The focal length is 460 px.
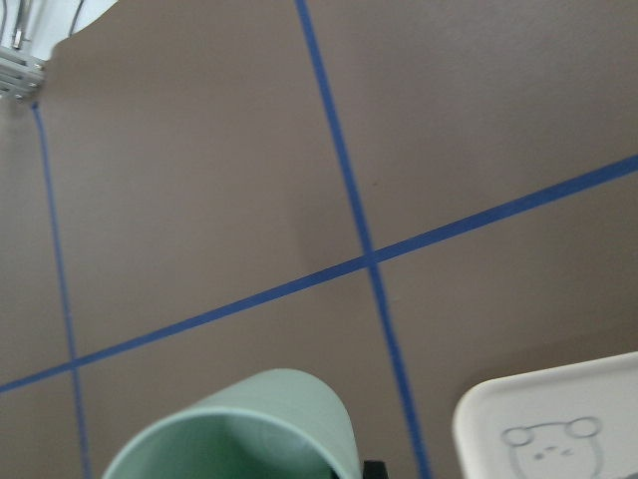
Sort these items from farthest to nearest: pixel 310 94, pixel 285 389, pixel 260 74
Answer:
1. pixel 260 74
2. pixel 310 94
3. pixel 285 389

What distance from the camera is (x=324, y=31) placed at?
0.41 metres

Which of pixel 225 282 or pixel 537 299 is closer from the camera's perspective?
pixel 537 299

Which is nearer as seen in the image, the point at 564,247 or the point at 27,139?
the point at 564,247

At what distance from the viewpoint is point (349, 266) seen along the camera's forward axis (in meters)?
0.39

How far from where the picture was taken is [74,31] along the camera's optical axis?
0.59 meters

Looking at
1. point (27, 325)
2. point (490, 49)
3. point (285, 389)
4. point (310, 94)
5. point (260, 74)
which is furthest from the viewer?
point (27, 325)

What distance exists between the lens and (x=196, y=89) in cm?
48.1

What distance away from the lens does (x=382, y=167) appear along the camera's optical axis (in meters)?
0.38

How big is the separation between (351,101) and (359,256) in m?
0.13

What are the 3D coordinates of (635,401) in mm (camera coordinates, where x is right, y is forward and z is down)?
(199, 287, 103)

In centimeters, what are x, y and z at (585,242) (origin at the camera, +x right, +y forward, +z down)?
(17.8, 30.7, 0.3)

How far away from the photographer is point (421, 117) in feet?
1.20

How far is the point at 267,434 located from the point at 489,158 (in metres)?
0.25

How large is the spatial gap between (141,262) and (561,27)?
0.45 meters

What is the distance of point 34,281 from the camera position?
1.964 feet

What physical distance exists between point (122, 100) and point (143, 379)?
1.045 ft

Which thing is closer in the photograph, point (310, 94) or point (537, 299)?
point (537, 299)

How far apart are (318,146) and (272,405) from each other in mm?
295

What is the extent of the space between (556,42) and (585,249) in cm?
14.6

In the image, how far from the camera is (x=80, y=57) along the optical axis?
1.897 feet

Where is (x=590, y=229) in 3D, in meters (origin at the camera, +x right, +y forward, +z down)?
(0.181, 0.306, -0.006)

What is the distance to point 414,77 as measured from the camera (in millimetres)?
369
